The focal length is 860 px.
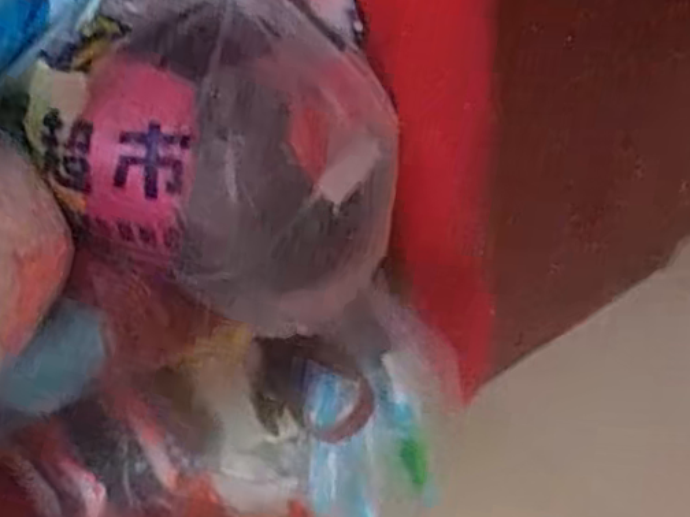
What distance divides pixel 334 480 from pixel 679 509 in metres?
1.020

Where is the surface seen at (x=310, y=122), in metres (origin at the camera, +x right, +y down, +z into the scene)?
(-0.025, -0.095, 0.612)

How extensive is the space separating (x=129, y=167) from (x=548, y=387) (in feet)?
4.179

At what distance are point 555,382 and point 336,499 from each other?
91.2cm

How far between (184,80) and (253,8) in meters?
0.087

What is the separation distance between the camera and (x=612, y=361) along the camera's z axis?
5.467 feet

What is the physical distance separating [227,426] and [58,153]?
421mm

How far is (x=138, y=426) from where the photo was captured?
0.753 metres

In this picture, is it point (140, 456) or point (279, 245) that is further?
point (140, 456)

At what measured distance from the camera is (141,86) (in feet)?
1.989

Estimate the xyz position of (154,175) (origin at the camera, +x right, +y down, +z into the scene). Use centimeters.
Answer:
(-13.1, -5.6, 58.5)

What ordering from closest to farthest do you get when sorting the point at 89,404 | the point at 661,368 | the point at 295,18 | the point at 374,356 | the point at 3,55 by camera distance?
the point at 3,55 → the point at 295,18 → the point at 89,404 → the point at 374,356 → the point at 661,368

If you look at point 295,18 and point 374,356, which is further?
point 374,356

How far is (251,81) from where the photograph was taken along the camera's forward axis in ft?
2.012

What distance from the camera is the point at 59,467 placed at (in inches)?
29.33

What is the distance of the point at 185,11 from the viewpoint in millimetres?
631

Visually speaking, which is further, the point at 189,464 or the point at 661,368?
the point at 661,368

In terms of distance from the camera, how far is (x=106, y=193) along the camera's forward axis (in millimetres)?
597

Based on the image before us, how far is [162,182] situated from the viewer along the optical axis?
0.589m

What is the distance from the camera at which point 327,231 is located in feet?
2.106

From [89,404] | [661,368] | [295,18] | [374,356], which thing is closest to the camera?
[295,18]

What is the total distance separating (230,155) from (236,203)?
0.036 meters

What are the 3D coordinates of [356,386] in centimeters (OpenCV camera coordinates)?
(1.2, 13.7, 90.5)
